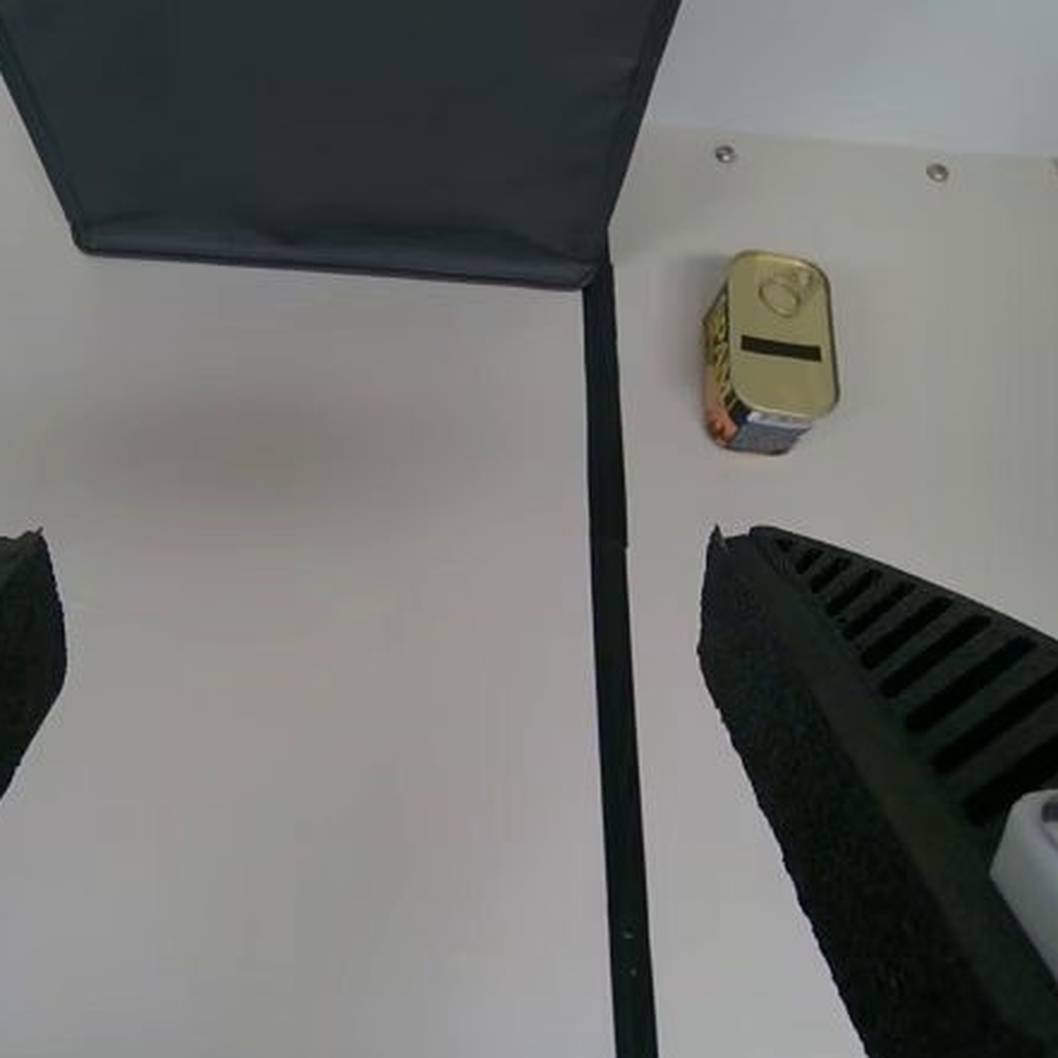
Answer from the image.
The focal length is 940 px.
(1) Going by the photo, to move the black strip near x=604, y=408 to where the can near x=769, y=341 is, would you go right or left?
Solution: right
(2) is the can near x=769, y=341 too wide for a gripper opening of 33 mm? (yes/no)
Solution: Yes
